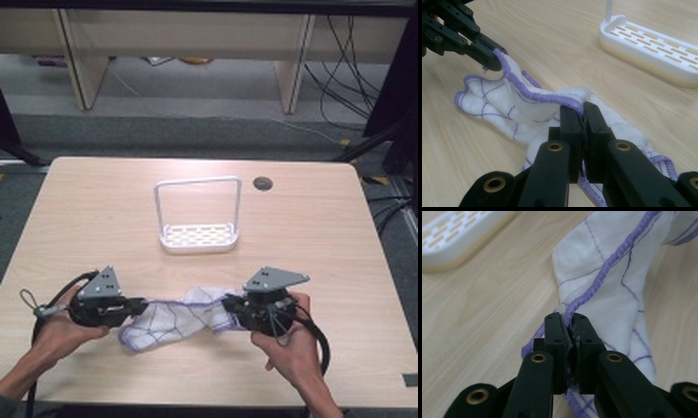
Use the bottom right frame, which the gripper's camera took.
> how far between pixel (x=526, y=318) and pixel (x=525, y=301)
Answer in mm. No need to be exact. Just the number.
18
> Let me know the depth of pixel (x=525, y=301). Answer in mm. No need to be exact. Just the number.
171
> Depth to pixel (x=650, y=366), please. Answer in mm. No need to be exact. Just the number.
132
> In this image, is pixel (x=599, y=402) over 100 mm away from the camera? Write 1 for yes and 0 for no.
0
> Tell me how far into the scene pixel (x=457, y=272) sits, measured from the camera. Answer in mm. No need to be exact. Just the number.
187
